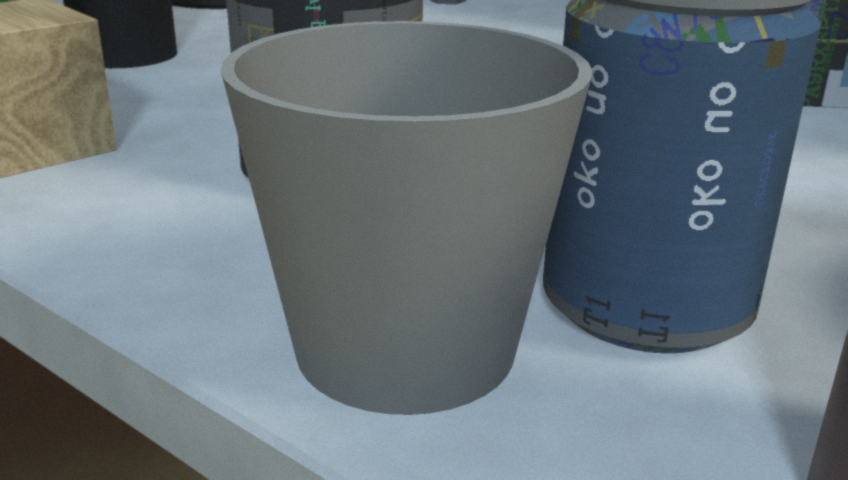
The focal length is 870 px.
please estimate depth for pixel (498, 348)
218 millimeters.

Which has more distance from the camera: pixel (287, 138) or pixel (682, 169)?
Pixel (682, 169).

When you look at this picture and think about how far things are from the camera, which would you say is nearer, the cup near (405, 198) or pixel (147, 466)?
The cup near (405, 198).

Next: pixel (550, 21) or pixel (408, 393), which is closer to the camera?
Pixel (408, 393).

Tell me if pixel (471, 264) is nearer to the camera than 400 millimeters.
Yep.

